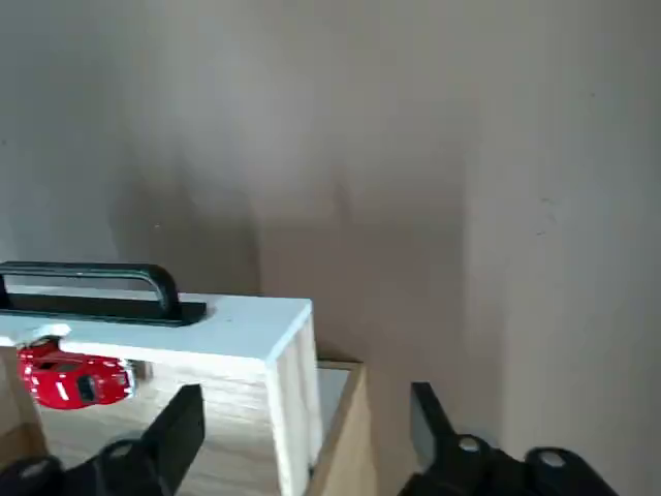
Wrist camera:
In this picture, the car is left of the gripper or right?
Left
